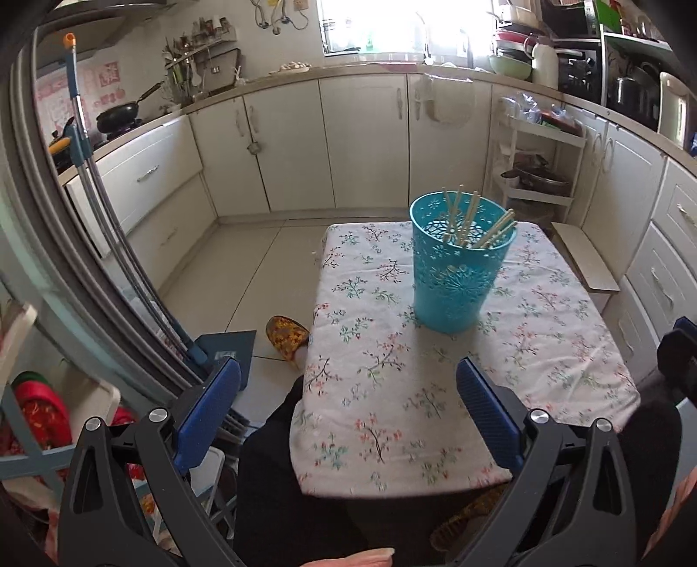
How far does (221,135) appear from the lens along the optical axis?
3.565ft

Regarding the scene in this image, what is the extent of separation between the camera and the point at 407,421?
0.883ft

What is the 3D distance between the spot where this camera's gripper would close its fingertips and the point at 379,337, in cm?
23.7

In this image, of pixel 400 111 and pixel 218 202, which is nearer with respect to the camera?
pixel 400 111

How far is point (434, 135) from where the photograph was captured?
38.64 inches

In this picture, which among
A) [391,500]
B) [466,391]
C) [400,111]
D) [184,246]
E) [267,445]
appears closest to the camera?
[466,391]

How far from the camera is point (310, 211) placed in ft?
4.499

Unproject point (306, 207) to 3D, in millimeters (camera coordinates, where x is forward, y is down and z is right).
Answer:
(1362, -399, -213)

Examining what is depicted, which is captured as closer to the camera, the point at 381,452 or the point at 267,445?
the point at 381,452

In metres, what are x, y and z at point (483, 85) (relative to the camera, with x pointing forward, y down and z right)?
(0.772, -0.815, 0.563)

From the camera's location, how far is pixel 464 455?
0.226 meters

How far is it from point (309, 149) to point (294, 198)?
0.287 m

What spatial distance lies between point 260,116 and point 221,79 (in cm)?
62.4

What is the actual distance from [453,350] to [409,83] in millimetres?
1037

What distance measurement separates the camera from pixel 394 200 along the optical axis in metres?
1.258

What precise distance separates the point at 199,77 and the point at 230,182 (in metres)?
0.819

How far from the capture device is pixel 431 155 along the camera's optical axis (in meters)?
1.052

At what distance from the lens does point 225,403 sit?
90mm

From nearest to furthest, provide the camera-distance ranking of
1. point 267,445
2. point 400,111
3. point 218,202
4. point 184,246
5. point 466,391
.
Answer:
point 466,391
point 267,445
point 400,111
point 184,246
point 218,202

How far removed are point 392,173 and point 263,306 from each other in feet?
2.679

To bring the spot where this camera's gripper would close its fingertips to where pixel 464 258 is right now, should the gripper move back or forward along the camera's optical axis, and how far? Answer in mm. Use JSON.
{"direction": "forward", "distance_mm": 118}

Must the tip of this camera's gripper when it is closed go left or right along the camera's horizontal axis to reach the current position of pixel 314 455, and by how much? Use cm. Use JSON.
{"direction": "left", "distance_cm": 3.4}

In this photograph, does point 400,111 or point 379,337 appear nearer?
point 379,337

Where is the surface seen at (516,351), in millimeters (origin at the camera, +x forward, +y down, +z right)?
(311, 95, 237)

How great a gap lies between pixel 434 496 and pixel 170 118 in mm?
1549

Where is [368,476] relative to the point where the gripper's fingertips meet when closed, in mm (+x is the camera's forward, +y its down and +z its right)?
(94, 164, 22)

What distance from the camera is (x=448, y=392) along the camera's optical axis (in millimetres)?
288
